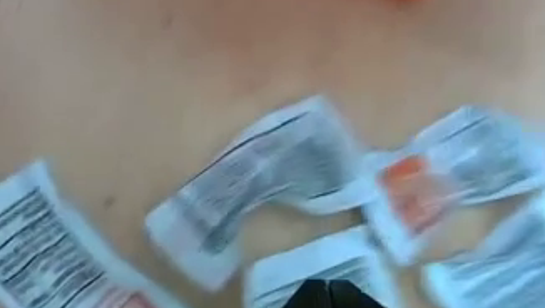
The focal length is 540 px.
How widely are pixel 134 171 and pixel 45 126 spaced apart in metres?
0.022

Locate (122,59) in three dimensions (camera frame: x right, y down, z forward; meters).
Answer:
(-0.036, -0.022, 0.132)

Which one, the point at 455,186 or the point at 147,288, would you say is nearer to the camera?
the point at 147,288

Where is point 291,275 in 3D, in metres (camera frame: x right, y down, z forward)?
(0.005, 0.029, 0.129)

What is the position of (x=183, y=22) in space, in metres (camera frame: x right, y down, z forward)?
(-0.023, -0.032, 0.139)

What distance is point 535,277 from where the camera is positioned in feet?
0.500

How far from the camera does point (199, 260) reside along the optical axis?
0.125 m

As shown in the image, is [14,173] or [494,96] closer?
[14,173]

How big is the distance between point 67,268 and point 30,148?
1.11 inches

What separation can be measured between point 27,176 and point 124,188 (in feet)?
0.069

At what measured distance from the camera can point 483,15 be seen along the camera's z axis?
17.2 cm

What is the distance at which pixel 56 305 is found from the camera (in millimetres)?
112

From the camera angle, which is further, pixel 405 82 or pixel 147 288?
pixel 405 82

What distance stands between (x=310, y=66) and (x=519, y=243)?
0.253 feet

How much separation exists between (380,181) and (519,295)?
52 millimetres

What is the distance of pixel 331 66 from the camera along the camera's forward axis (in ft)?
0.490

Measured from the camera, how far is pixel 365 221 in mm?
140

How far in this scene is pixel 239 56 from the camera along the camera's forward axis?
14.2 centimetres

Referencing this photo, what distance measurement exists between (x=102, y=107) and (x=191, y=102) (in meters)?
0.021

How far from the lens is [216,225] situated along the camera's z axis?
0.127m

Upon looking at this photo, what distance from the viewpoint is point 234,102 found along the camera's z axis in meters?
0.138
